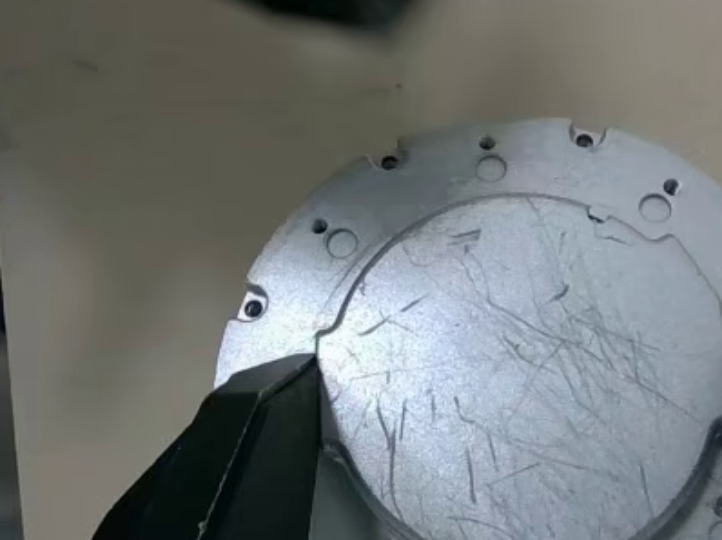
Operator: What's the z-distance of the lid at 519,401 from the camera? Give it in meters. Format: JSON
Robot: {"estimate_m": 0.093}
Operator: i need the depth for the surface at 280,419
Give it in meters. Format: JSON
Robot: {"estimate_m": 0.085}
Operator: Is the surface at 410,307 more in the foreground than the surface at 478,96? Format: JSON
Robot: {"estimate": true}
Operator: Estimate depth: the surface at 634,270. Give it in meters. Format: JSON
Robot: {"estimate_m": 0.097}
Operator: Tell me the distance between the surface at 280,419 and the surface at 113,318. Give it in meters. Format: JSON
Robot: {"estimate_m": 0.073}
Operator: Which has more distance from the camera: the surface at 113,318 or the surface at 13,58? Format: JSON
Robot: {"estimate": "surface at 13,58"}
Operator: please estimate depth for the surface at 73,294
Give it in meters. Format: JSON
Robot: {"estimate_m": 0.150}
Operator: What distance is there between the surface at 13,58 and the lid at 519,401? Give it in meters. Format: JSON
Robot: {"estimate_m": 0.144}
